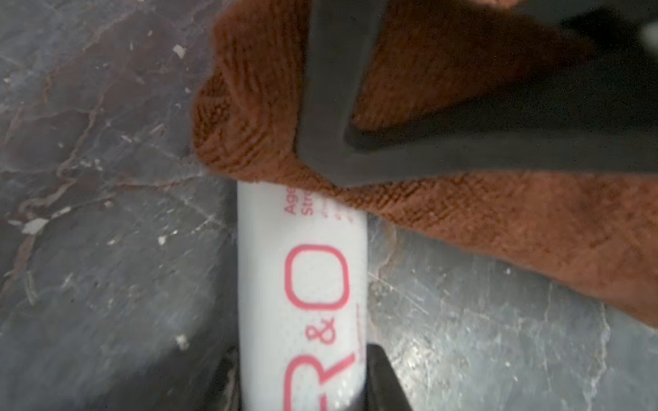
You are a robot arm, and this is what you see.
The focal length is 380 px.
camera range to the spot at (x=595, y=232)	0.09 m
far object the toothpaste tube at pixel (x=306, y=302) vs the spot at (x=52, y=0)	the spot at (x=52, y=0)
the spot at (x=183, y=20) camera depth	0.12 m
